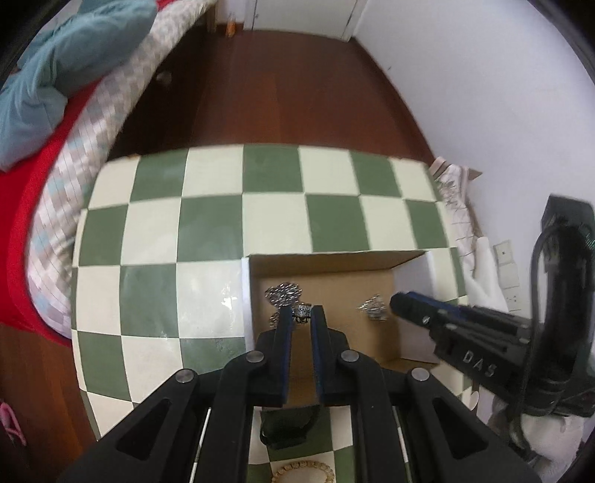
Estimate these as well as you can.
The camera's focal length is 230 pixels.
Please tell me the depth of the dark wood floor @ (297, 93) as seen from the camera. 96.1 cm
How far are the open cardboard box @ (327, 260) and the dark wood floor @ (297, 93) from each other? 112.1 cm
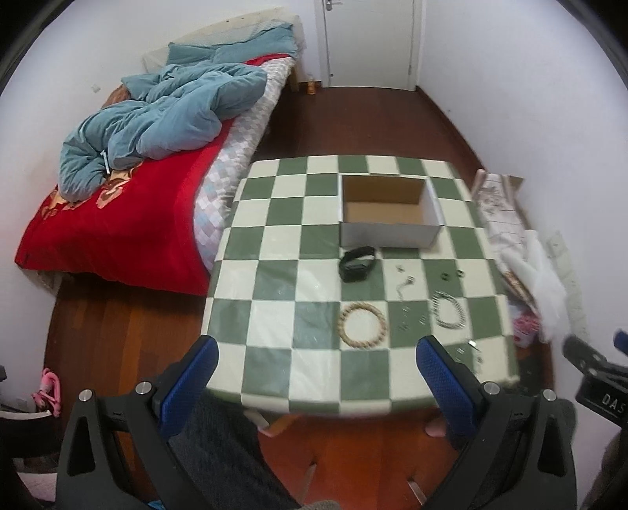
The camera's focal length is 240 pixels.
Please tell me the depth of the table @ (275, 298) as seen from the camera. 40.1 cm
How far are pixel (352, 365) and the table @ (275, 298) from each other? 16.8 cm
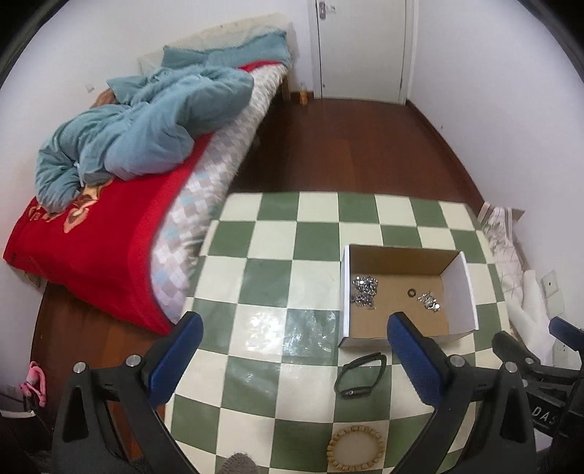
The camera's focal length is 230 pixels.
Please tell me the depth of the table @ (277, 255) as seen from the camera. 36.3 cm
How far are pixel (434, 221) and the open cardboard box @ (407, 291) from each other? 17.3 cm
